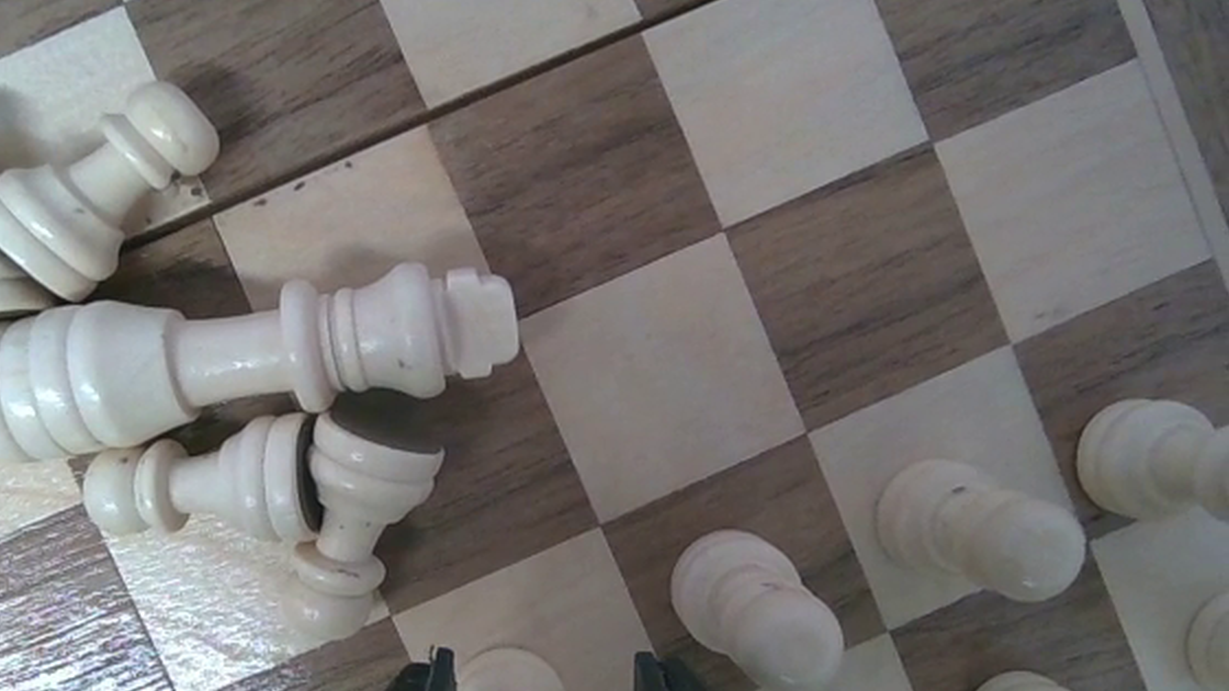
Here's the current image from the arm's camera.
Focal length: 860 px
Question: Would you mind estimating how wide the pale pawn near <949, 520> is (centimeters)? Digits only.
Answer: 1.2

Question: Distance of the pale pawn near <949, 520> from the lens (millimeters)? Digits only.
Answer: 103

